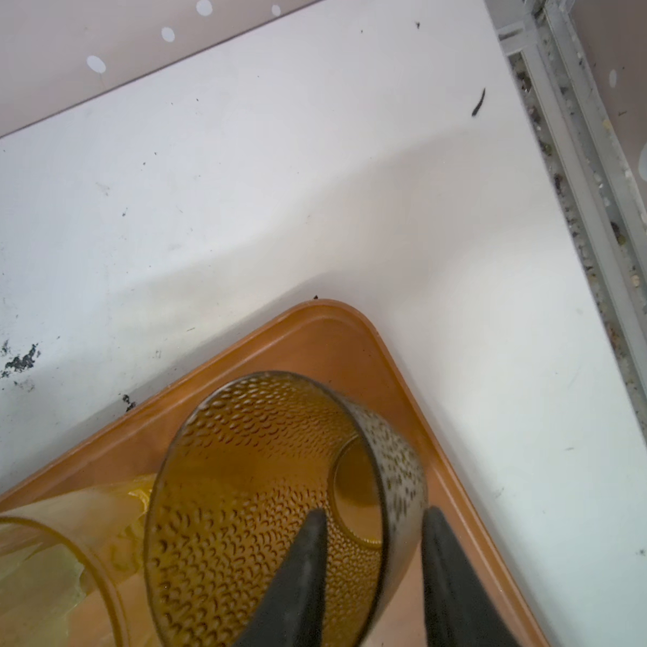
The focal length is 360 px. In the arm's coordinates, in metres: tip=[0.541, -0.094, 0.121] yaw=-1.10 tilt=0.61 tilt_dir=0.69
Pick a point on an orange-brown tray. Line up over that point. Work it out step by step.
Orange-brown tray: pixel (320, 340)
Where the gripper would land: (400, 442)
Offset right in the picture ≈ -0.043 m
Offset up in the picture ≈ 0.051 m
Picture right, in the arm's axes = (cos(yaw), sin(yaw)) = (cos(-1.10), sin(-1.10)) = (0.454, -0.891)
Picture up, in the arm's axes = (-sin(yaw), cos(yaw)) = (0.891, 0.454)
Move = offset right × picture right + offset up × picture up = -0.043 × (0.454, -0.891) + 0.051 × (0.891, 0.454) = (0.026, 0.061) m
Goal = tip + move = (0.541, -0.094) + (0.026, 0.061) = (0.567, -0.033) m
Distance to move = √(0.026² + 0.061²) = 0.066 m
Lined up to begin with (within 0.02 m)? 0.066 ≥ 0.02, so no
